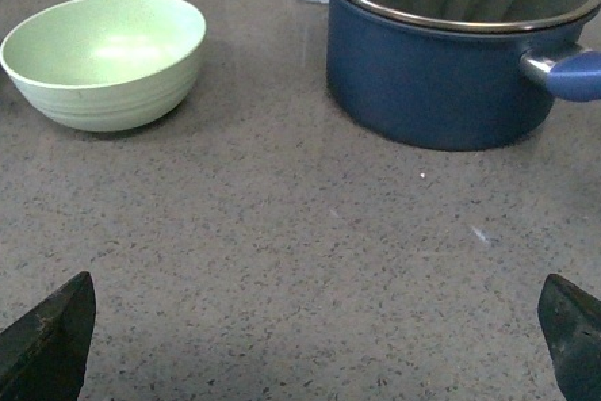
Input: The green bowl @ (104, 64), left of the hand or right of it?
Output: Looks like left.
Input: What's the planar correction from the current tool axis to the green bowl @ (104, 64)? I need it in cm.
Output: You'd move 12.8 centimeters left and 6.7 centimeters down.
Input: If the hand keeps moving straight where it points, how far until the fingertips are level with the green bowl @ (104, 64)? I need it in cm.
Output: About 31.3 centimeters along the axis.
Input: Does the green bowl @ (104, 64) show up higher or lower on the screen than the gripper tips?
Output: The green bowl @ (104, 64) is higher in the picture.
